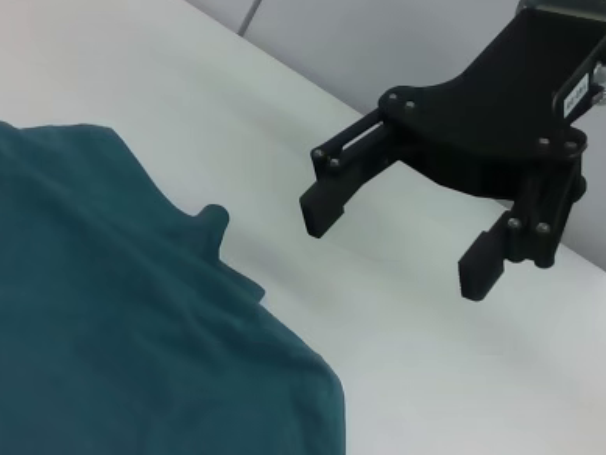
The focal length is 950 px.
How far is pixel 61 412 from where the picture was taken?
37.1 centimetres

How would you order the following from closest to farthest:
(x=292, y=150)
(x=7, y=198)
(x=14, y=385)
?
1. (x=14, y=385)
2. (x=7, y=198)
3. (x=292, y=150)

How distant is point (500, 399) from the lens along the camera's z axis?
21.64 inches

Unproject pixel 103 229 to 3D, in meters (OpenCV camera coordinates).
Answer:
(-0.098, 0.001, 0.461)

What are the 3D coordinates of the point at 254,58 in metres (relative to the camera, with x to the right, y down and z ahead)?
(-0.040, -0.141, 0.790)

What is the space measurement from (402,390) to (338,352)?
39 millimetres

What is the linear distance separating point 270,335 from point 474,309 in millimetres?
204

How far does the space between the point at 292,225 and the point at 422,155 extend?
187mm

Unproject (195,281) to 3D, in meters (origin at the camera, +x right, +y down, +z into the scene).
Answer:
(-0.054, 0.027, 0.474)

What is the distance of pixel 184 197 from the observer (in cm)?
55.3

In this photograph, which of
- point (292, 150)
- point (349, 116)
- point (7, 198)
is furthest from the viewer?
point (349, 116)

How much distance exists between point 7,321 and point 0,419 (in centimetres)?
5.3

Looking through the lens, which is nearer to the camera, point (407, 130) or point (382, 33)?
point (407, 130)

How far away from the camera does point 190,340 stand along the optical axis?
1.438 feet

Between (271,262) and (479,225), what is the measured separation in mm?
252

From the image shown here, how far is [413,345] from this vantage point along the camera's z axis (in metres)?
0.55

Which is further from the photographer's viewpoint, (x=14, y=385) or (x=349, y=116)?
(x=349, y=116)

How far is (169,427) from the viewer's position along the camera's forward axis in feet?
1.28

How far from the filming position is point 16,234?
17.12 inches

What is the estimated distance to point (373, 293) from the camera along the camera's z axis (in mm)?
575

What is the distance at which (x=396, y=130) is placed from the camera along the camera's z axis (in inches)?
16.57

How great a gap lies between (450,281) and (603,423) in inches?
5.05

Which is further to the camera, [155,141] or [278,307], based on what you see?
[155,141]
